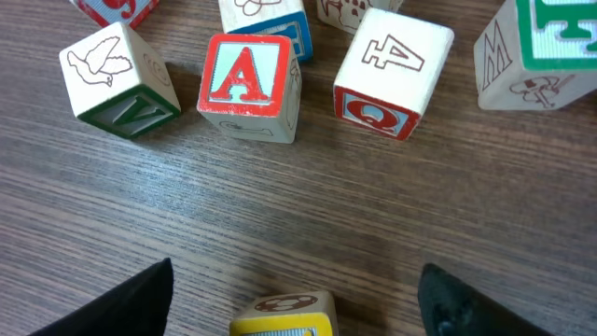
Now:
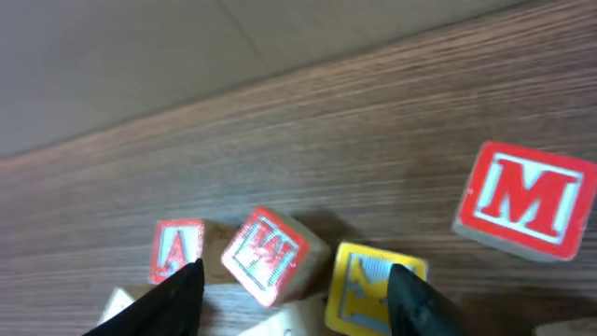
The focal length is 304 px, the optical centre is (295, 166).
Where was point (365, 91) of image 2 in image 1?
out of view
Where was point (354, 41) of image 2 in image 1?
out of view
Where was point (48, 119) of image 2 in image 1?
out of view
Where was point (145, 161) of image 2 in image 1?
out of view
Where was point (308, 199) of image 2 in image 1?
out of view
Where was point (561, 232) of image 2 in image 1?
moved
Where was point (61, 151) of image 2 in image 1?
out of view
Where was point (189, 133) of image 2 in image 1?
out of view
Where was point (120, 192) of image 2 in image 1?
out of view
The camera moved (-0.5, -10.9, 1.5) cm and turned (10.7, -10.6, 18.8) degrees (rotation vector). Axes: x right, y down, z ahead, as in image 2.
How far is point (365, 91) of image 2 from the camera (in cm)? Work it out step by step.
Same point in image 1: out of view, so can't triangulate
Depth by eye ≈ 16.6 cm
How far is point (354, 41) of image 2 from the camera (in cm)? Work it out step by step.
Same point in image 1: out of view, so can't triangulate
Depth by eye ≈ 16.6 cm
